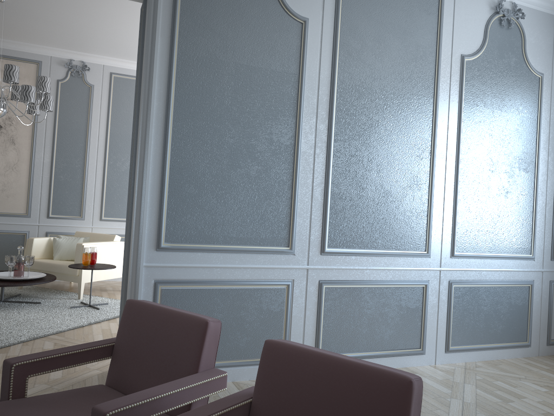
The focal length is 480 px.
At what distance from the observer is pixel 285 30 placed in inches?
114

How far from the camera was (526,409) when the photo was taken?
2.61m

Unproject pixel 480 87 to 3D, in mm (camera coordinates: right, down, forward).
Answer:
(1470, -810, 3470)

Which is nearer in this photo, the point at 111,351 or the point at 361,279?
the point at 111,351

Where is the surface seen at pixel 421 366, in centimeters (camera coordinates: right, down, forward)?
(98, 113, 325)

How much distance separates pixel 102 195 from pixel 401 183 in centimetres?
403

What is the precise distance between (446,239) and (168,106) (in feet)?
6.81

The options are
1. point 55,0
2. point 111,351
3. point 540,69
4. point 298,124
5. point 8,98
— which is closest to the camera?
point 111,351

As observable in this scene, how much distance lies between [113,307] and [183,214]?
2235 mm

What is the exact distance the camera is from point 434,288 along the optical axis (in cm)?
331

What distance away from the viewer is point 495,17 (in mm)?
3513

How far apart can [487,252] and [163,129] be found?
96.8 inches

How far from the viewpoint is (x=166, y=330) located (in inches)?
64.6

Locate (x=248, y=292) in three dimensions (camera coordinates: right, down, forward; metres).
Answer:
(-0.17, 0.54, 2.79)

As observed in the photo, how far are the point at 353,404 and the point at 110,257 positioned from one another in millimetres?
4391

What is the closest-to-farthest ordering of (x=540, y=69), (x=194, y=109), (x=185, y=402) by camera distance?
(x=185, y=402) < (x=194, y=109) < (x=540, y=69)

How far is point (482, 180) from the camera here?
3.48m

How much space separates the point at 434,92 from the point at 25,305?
388cm

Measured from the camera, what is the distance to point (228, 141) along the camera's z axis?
275 cm

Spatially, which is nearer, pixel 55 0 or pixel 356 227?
pixel 356 227

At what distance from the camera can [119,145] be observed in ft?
19.6

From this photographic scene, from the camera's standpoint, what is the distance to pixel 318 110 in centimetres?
297

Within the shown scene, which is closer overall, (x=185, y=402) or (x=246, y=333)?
(x=185, y=402)
